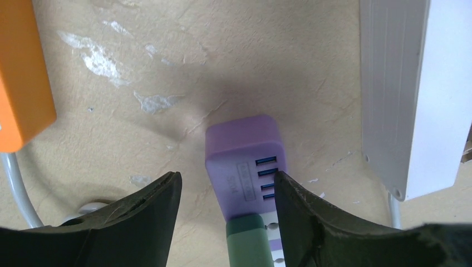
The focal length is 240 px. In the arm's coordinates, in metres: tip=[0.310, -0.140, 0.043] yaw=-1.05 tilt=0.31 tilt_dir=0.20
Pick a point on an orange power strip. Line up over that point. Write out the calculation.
Orange power strip: pixel (20, 83)
Going straight down, the gripper lands at: (227, 176)
Error right in the picture ~ -0.101 m
Error up in the picture ~ 0.059 m
Picture right, in the arm's axes = (cos(yaw), sin(yaw)) = (cos(-1.05), sin(-1.05)) = (0.498, -0.867)
Picture up, in the arm's axes = (-sin(yaw), cos(yaw)) = (0.867, 0.498)
Move = error right * picture right + error up * picture up = -0.101 * (0.498, -0.867) + 0.059 * (0.867, 0.498) = (0.001, 0.117) m
New position = tip + move = (0.310, -0.140) + (0.001, 0.117) = (0.311, -0.023) m
Length of the move = sqrt(0.001**2 + 0.117**2) = 0.117 m
Already lined up (within 0.02 m)? 0.117 >= 0.02, so no
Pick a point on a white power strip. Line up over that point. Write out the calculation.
White power strip: pixel (415, 95)
Going straight down, the gripper lands at: (227, 176)
Error right in the picture ~ 0.084 m
Error up in the picture ~ 0.059 m
Picture right, in the arm's axes = (cos(yaw), sin(yaw)) = (cos(-1.05), sin(-1.05)) = (0.498, -0.867)
Picture up, in the arm's axes = (-sin(yaw), cos(yaw)) = (0.867, 0.498)
Move = error right * picture right + error up * picture up = 0.084 * (0.498, -0.867) + 0.059 * (0.867, 0.498) = (0.093, -0.043) m
New position = tip + move = (0.310, -0.140) + (0.093, -0.043) = (0.403, -0.183) m
Length of the move = sqrt(0.093**2 + (-0.043)**2) = 0.102 m
Already lined up (within 0.02 m)? 0.102 >= 0.02, so no
